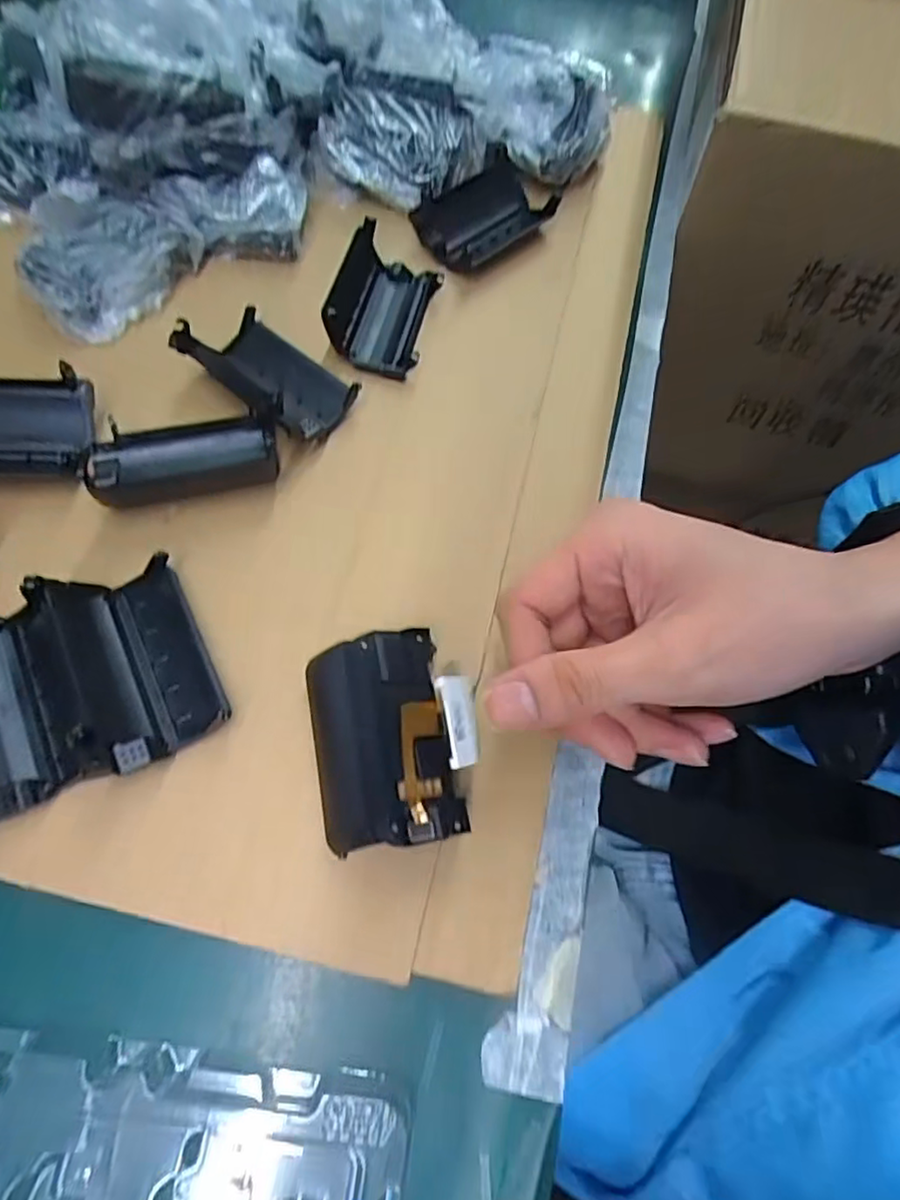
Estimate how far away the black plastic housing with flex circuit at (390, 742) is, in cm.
21.8
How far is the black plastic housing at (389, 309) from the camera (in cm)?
30.3
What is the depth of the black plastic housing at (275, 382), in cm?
27.7
